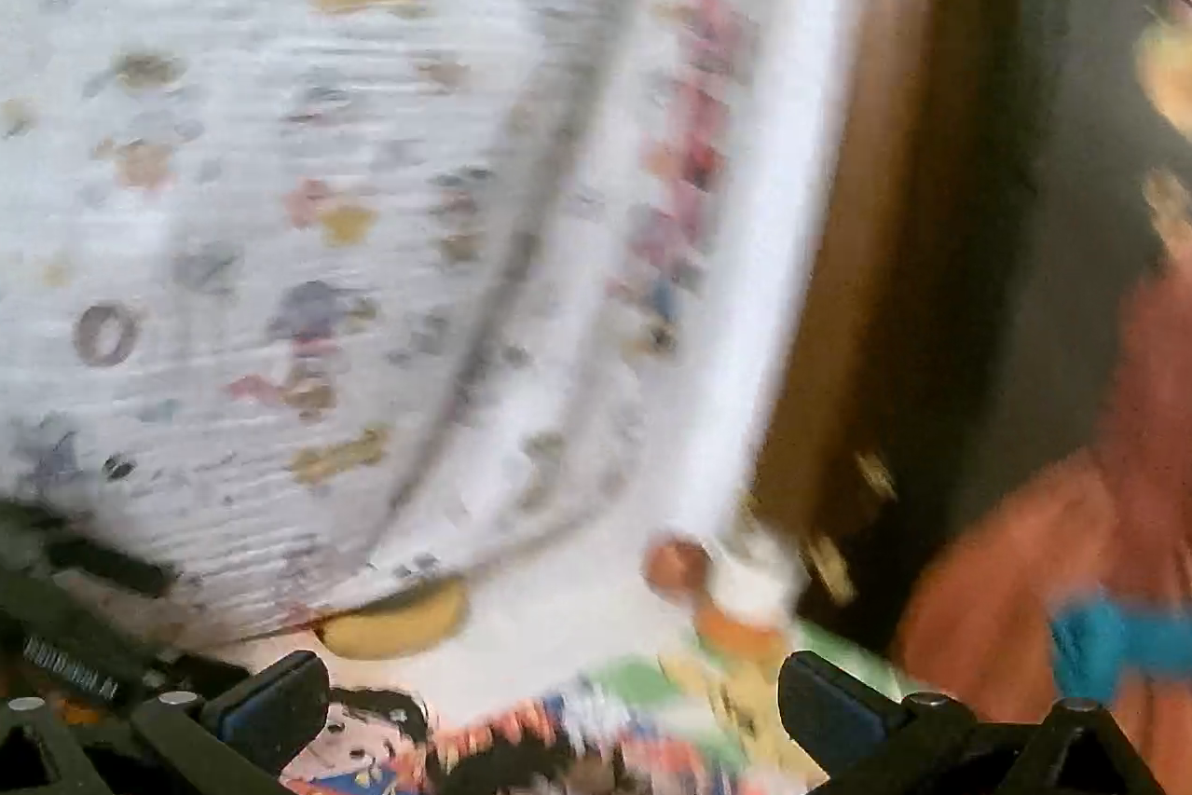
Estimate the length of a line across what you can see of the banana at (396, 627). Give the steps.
Real size ≈ 4.8 cm
Endpoints: (386, 597), (406, 656)
Size in pixels = √((406 − 386)² + (656 − 597)²) = 62 px
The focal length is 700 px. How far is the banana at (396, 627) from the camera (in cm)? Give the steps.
Depth = focal length × real size ÷ size in pixels = 700 × 4.8 ÷ 62 = 54.2 cm
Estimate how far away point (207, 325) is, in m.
0.34
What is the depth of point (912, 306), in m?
0.66
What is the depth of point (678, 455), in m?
0.72
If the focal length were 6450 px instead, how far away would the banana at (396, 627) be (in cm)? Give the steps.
Depth = focal length × real size ÷ size in pixels = 6450 × 4.8 ÷ 62 = 499.4 cm
